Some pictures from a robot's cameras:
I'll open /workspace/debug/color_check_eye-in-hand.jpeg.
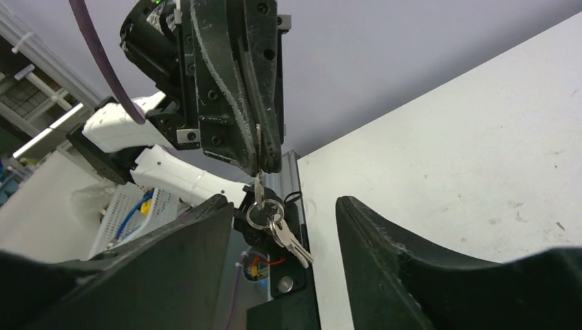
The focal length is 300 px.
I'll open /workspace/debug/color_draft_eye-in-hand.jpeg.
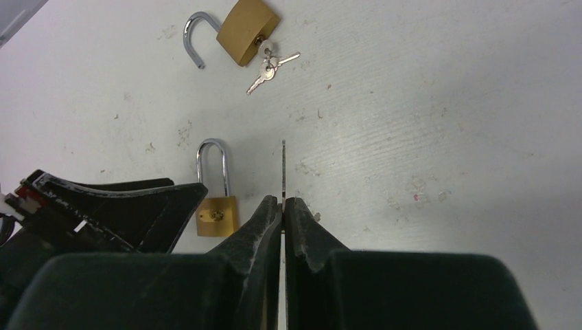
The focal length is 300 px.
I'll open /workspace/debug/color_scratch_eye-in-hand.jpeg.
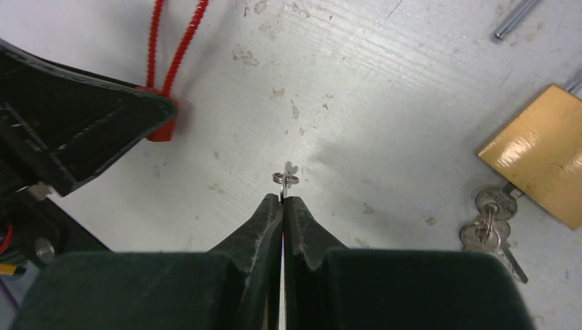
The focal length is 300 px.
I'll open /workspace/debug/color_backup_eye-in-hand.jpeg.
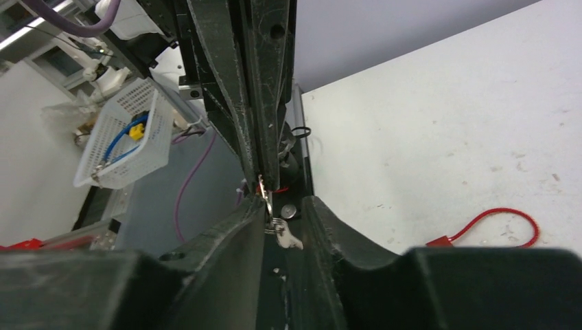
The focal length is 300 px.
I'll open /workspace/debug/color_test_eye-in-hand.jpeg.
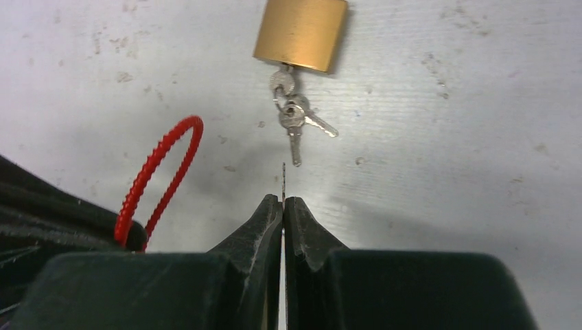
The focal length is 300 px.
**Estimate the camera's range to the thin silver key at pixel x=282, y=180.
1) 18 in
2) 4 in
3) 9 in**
3

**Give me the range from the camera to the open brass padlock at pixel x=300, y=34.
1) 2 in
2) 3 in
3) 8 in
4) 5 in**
3

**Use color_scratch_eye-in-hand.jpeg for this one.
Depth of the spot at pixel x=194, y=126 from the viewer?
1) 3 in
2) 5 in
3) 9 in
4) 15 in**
3

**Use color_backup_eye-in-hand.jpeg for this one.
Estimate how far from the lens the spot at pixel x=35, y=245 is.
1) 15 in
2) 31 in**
2

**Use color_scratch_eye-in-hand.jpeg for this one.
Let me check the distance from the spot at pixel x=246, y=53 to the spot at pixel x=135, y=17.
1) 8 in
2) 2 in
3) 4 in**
3

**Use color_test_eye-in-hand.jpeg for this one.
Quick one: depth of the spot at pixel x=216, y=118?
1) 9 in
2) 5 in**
1

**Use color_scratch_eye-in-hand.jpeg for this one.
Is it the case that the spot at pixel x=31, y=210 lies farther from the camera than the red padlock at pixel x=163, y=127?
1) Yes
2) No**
1

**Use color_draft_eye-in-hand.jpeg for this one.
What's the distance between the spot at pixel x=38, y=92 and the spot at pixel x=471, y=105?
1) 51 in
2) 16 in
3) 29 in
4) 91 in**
3

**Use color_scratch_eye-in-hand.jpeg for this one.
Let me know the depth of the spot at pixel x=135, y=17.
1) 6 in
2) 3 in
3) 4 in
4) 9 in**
4

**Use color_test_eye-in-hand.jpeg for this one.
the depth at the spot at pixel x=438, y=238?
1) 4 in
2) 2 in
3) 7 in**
3

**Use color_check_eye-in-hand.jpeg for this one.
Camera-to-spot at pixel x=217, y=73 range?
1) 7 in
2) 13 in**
1

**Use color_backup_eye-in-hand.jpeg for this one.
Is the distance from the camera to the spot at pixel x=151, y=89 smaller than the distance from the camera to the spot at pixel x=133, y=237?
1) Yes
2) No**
2

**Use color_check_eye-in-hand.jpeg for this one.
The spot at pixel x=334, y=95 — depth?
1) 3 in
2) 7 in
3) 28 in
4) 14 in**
3

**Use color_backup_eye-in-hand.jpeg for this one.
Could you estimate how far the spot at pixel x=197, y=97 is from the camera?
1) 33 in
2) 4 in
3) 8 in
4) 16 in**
3

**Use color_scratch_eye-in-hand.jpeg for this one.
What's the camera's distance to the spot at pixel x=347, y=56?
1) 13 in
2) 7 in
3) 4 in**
2

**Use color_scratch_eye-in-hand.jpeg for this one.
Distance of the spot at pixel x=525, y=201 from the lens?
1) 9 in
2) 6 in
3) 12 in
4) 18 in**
2

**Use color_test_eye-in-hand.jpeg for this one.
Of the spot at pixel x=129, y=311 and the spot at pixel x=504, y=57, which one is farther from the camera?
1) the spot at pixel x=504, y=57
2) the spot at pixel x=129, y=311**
1

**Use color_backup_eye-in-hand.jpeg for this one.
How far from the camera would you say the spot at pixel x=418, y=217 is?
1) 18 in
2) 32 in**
1

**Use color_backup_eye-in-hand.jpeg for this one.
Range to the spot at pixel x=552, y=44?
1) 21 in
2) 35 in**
1

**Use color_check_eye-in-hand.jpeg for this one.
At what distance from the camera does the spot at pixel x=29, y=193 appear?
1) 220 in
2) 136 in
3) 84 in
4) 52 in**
3

